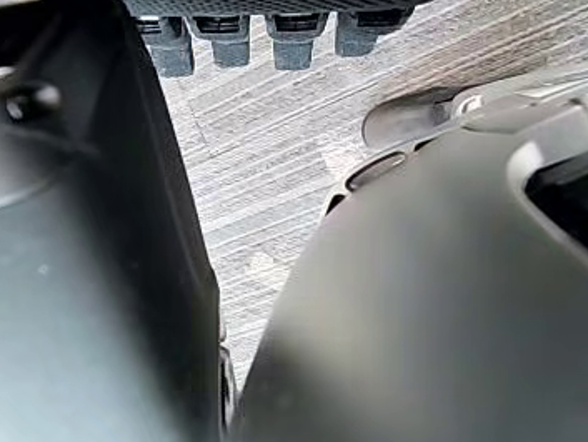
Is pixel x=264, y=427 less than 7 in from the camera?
yes
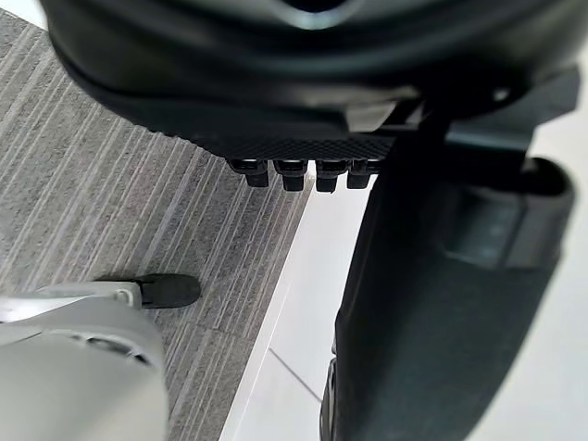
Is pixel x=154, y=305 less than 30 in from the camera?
yes
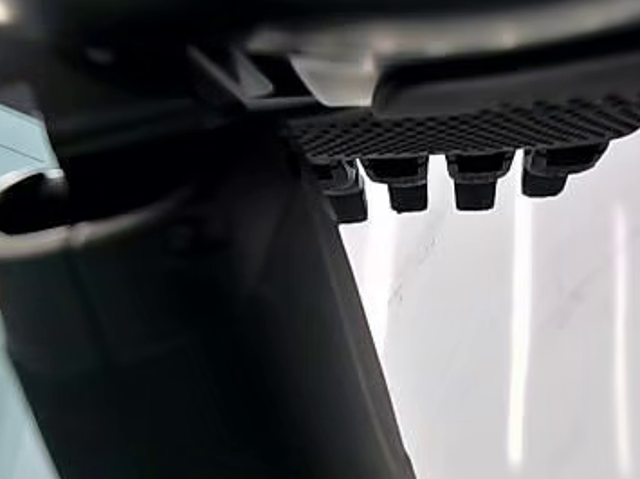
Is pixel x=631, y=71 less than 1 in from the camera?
no
